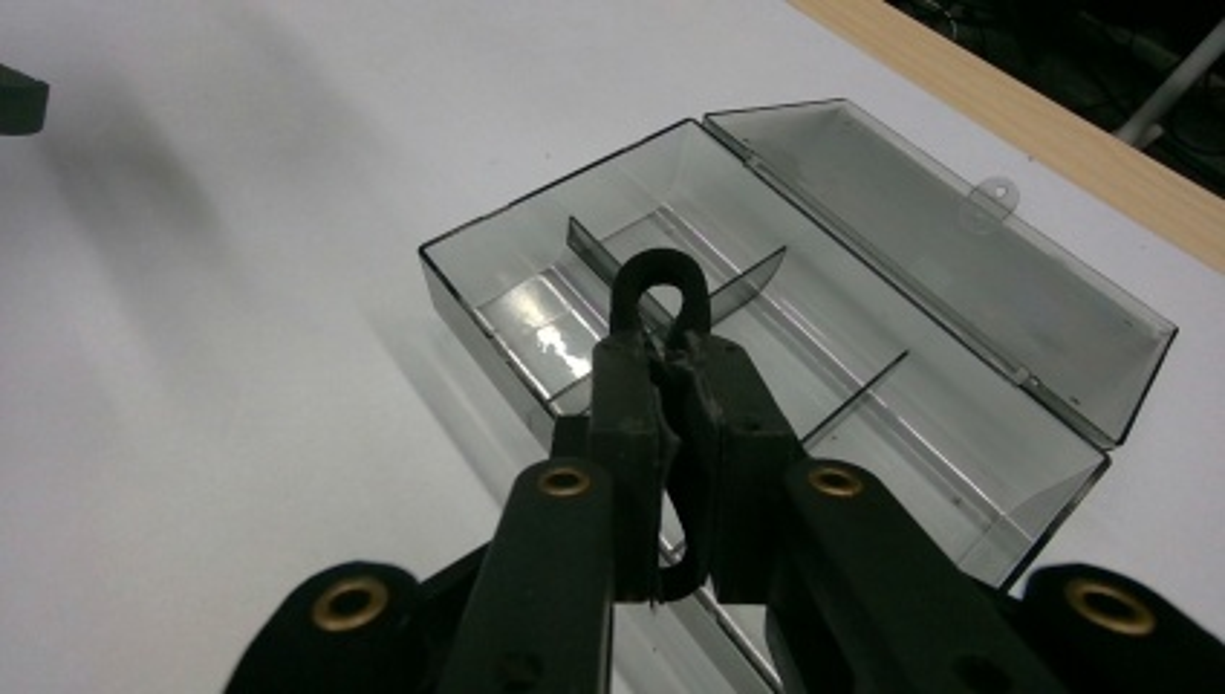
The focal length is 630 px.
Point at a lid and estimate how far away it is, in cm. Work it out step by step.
Position in the image: (1032, 310)
Edges: (794, 104), (1143, 393)
Span in pixels = sqrt((1143 - 794)^2 + (393 - 104)^2) = 453 px
True span ≈ 20.2 cm
Depth = focal length * true span / span in pixels = 630 * 20.2 / 453 = 28.1 cm
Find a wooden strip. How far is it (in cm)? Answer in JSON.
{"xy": [1142, 189], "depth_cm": 35.2}
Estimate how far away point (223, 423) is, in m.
0.21
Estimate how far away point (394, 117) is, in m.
0.30
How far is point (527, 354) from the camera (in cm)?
23.6
